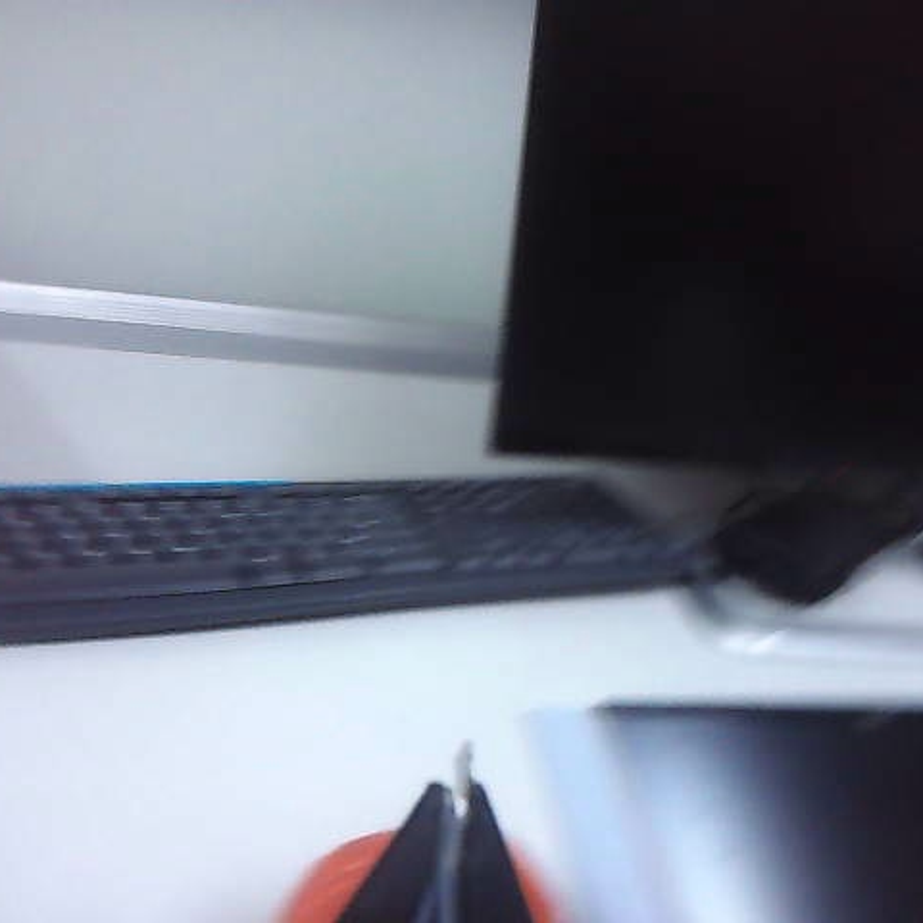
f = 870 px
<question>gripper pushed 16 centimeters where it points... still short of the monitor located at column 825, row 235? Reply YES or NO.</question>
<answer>YES.</answer>
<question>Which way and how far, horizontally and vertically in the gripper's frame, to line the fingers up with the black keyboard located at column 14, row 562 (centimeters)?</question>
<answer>You'd move 23.0 centimeters to the left and 14.9 centimeters down.</answer>
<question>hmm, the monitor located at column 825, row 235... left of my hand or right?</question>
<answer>Right, that's it.</answer>
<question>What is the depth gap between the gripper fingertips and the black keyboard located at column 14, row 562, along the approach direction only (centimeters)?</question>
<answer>Around 25.4 centimeters forward.</answer>
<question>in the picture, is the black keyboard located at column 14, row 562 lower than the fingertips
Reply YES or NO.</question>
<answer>NO.</answer>
